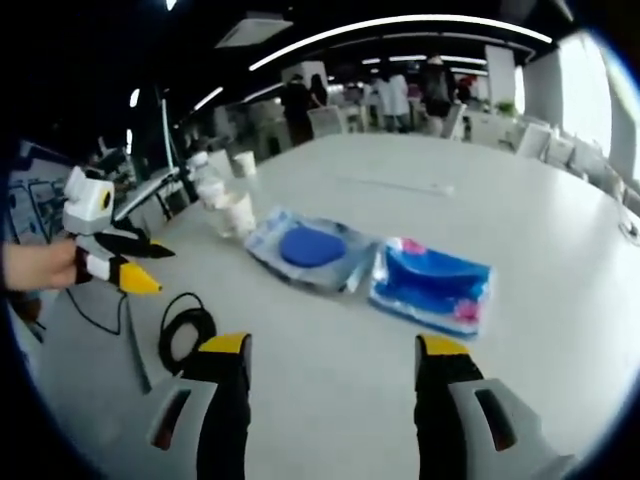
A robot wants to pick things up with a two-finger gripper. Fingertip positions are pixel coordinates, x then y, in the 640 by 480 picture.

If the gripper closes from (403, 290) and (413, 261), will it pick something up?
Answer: Yes

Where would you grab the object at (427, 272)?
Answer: [[423, 303], [431, 265]]

